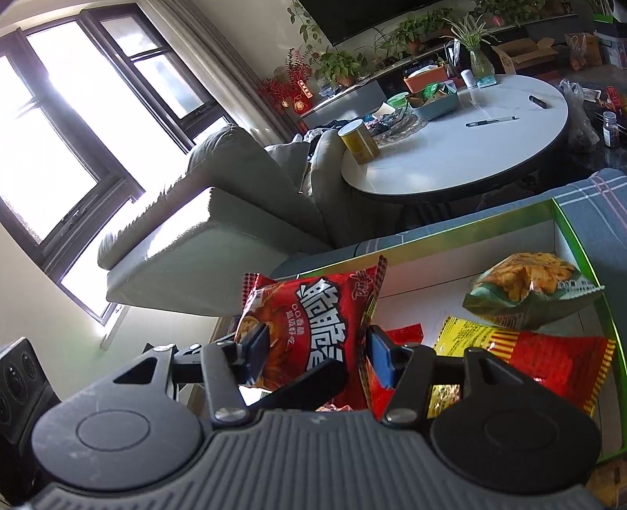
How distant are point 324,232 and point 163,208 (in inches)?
15.08

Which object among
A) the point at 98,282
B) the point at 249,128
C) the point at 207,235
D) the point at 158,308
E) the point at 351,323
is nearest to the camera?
the point at 351,323

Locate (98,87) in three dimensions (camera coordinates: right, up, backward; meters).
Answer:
(-1.263, 0.999, -1.096)

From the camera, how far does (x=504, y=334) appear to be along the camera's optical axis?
0.463 ft

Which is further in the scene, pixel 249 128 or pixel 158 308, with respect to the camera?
pixel 249 128

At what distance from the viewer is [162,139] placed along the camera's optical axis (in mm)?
1466

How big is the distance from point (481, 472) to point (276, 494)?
0.115 feet

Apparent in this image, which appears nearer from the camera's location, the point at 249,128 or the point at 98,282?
the point at 98,282

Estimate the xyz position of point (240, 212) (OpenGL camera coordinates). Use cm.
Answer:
(-12.9, 8.1, -47.8)

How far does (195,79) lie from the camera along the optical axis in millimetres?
1744

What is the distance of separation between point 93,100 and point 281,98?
138.5 cm

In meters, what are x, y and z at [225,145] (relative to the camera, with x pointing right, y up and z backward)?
(-0.160, 0.203, -0.469)

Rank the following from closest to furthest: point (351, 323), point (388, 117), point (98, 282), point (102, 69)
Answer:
1. point (351, 323)
2. point (388, 117)
3. point (98, 282)
4. point (102, 69)

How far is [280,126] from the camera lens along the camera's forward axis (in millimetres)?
2063

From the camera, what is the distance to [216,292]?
0.67 m

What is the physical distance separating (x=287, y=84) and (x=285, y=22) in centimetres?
53.5

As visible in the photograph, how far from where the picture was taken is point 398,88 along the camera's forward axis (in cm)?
176.7

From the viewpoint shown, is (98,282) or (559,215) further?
(98,282)

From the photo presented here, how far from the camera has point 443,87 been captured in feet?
2.50

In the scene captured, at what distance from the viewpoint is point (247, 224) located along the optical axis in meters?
0.49

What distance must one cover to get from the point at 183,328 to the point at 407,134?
115.1cm

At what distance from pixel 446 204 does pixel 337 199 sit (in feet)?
0.96

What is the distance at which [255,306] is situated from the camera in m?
0.15
